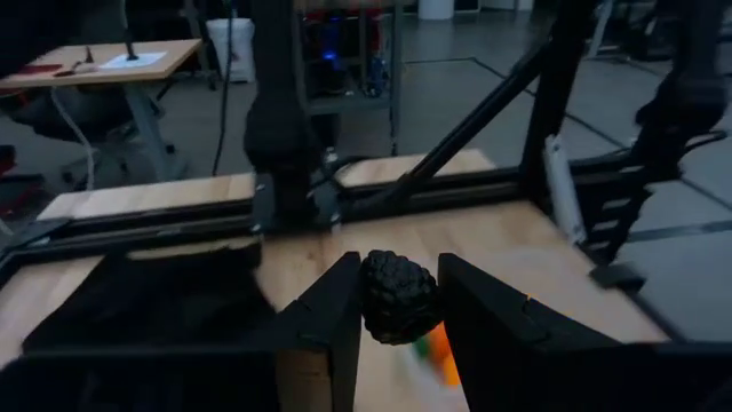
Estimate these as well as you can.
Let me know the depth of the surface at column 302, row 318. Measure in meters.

0.07m

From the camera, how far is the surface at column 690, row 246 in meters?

1.72m

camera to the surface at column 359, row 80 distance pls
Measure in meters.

2.91m

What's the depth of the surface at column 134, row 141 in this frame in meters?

2.47m

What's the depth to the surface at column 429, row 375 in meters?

0.34m

